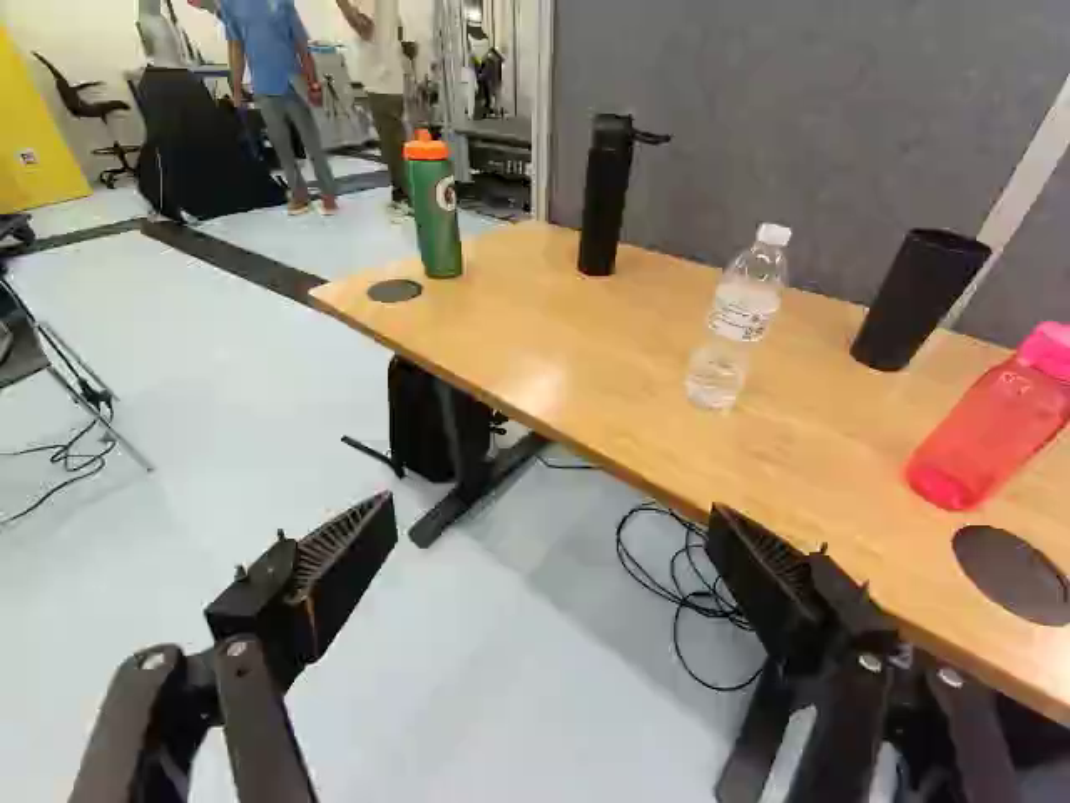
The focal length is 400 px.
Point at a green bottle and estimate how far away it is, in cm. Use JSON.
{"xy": [435, 211], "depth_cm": 64.1}
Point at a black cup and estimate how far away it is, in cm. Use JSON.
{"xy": [918, 300], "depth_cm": 46.2}
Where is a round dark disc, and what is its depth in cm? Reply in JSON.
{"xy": [395, 293], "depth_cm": 66.1}
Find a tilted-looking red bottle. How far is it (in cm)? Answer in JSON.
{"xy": [997, 420], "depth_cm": 29.2}
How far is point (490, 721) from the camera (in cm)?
77.6
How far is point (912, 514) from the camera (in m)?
0.350
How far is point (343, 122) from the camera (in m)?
5.294
